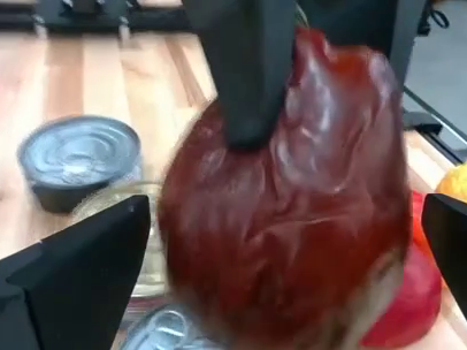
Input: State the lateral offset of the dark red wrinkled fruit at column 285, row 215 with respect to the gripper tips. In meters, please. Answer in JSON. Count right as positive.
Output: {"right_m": -0.004}
